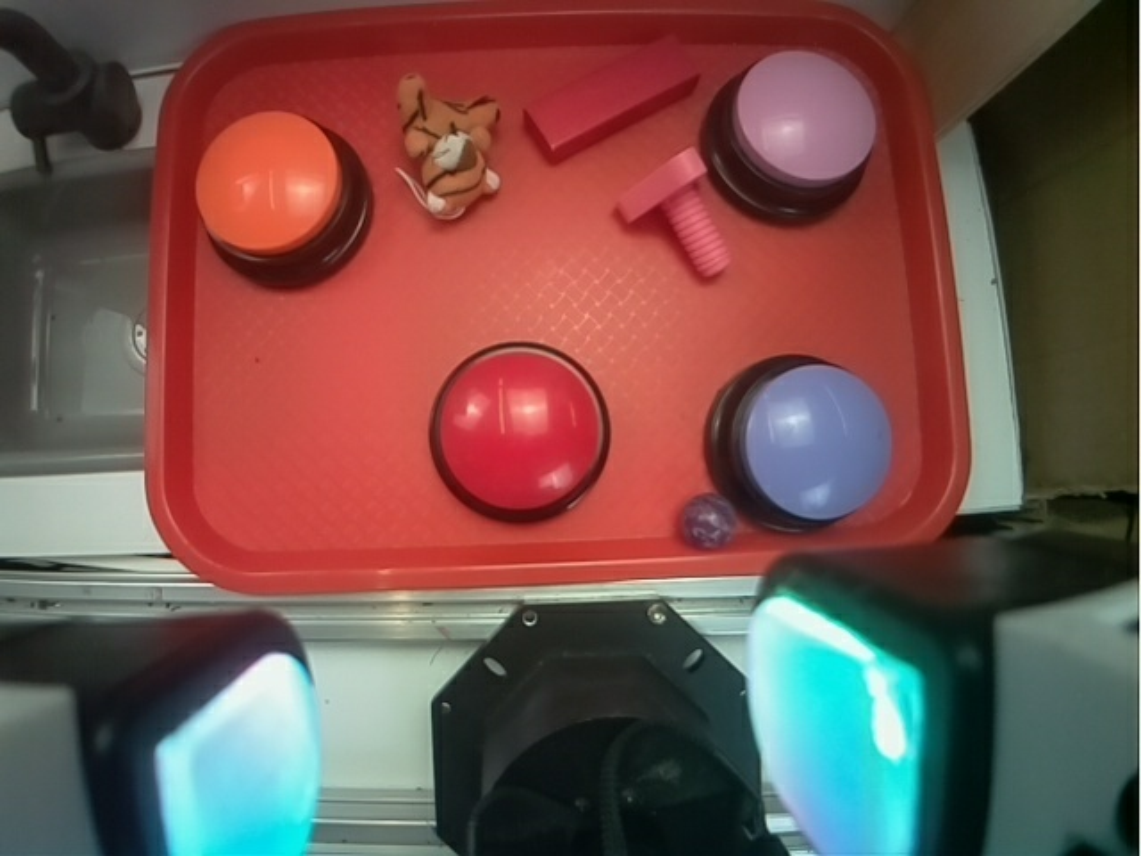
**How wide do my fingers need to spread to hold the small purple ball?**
1.1 in

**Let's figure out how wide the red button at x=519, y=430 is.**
3.3 in

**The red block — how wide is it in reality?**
1.3 in

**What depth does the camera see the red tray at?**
11.6 in

